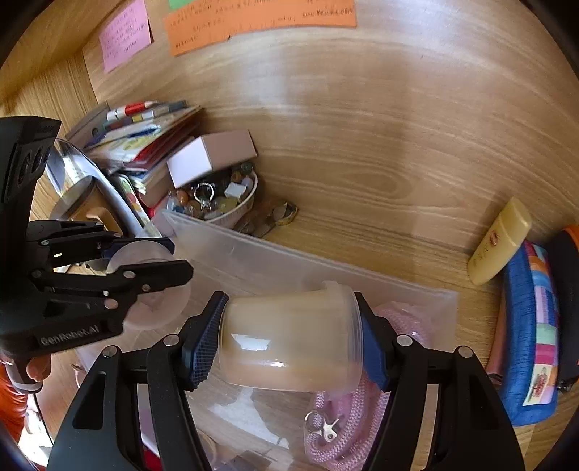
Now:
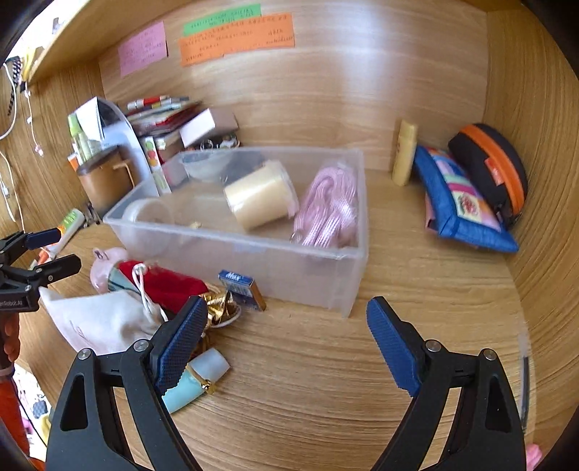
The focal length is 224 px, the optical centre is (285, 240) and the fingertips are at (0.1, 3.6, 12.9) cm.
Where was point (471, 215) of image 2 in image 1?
[535, 398]
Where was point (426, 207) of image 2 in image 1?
[495, 340]
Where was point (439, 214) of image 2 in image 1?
[507, 400]
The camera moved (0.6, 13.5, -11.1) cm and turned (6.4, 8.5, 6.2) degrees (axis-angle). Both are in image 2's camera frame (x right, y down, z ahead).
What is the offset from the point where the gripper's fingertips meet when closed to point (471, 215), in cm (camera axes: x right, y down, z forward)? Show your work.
In image 1: (535, 398)
Lens distortion: too large to triangulate
Estimated depth: about 17.3 cm
Right of the camera: about 19.4 cm
Down from the camera: about -2.7 cm
From the fingertips = (right, down, depth) - fingertips = (19.4, -2.7, 17.3) - (0.1, 3.6, 12.9) = (19.3, -6.3, 4.4) cm
Between the fingers? no
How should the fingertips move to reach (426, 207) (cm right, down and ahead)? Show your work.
In image 1: (495, 340)
Lens distortion: too large to triangulate
Estimated depth: about 25.9 cm
Right of the camera: about 19.1 cm
Down from the camera: about -4.5 cm
From the fingertips = (right, down, depth) - fingertips = (19.1, -4.5, 25.9) - (0.1, 3.6, 12.9) = (19.0, -8.1, 13.0) cm
Between the fingers? no
